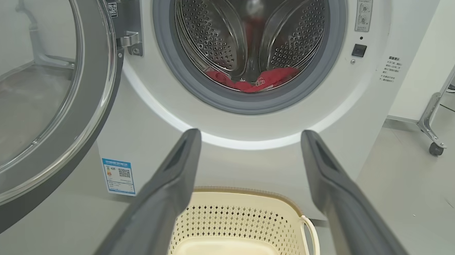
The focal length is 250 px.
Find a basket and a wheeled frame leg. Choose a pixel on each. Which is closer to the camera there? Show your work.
Basket: pixel (237, 240), depth ≈ 56.6 cm
Wheeled frame leg: pixel (438, 147), depth ≈ 105.2 cm
Comparison: 56.6 < 105.2
Answer: basket
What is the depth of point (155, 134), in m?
0.515
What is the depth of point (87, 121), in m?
0.304
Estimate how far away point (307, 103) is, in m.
0.488
